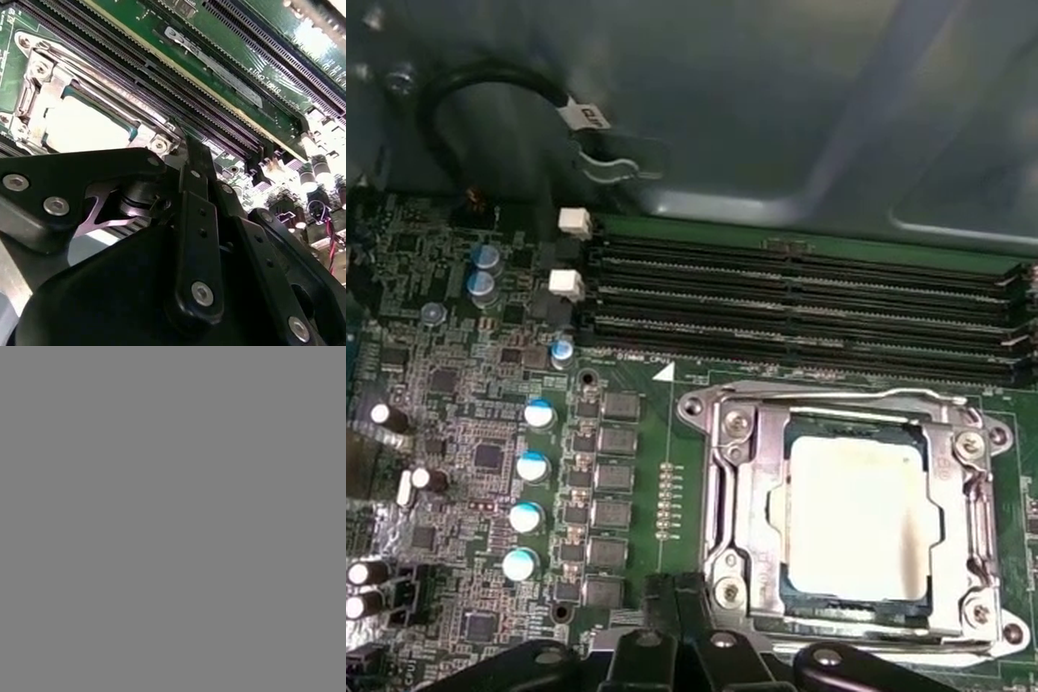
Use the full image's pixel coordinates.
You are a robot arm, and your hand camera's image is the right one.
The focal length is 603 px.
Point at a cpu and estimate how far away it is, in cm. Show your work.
Position in the image: (864, 517)
Edges: (848, 598), (860, 438)
Size in the image = sqrt((860 - 848)^2 + (598 - 438)^2) = 160 px
Real size: about 4.4 cm
Distance = focal length * real size / size in the image = 603 * 4.4 / 160 = 16.6 cm
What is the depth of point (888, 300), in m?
0.19
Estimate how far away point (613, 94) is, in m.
0.15
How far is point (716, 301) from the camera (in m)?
0.19
